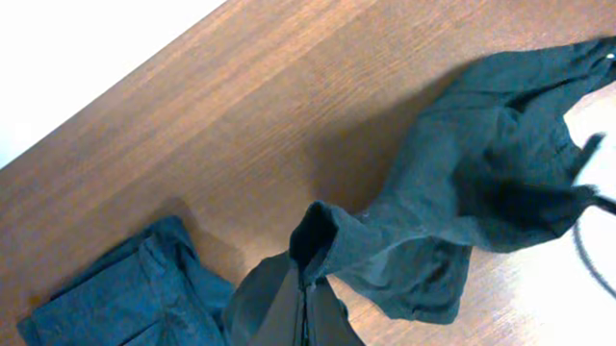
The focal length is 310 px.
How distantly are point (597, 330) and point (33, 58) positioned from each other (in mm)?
752

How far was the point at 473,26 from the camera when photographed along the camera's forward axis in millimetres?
426

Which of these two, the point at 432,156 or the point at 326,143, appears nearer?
the point at 432,156

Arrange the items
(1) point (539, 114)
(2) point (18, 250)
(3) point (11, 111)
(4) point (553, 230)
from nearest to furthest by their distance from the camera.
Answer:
(4) point (553, 230), (1) point (539, 114), (3) point (11, 111), (2) point (18, 250)

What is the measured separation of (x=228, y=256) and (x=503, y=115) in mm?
397

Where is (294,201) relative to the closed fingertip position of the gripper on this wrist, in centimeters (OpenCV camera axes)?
(-2.1, 0.5, 33.4)

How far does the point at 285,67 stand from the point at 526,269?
0.416 m

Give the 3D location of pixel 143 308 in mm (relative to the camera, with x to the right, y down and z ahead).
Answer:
(-219, 177, 408)

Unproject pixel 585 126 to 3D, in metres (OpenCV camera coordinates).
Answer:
(0.353, -0.060, 0.396)

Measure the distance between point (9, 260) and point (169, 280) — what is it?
0.286 meters

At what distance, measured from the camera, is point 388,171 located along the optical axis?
418 mm

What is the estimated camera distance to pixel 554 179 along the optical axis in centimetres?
37.6

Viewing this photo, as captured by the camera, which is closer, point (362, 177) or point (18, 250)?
point (362, 177)

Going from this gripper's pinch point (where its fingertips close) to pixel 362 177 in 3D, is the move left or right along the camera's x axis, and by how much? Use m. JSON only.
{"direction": "right", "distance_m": 0.072}

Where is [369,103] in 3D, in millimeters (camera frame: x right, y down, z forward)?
(82, -97, 432)

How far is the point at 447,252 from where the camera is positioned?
1.222ft

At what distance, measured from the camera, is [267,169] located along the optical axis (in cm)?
43.9

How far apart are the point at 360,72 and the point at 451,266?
0.279 metres

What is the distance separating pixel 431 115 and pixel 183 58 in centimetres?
37.0

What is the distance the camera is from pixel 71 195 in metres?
0.470

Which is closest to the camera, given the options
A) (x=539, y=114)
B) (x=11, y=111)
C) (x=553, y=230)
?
(x=553, y=230)

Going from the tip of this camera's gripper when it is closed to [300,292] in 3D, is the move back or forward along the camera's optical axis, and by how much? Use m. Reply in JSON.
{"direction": "back", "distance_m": 0.019}

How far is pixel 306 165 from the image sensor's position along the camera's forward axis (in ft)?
1.420

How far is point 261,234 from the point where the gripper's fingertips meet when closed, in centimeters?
34.4

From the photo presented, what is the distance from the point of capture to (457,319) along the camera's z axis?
1.277 ft

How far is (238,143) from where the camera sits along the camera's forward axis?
0.448 metres
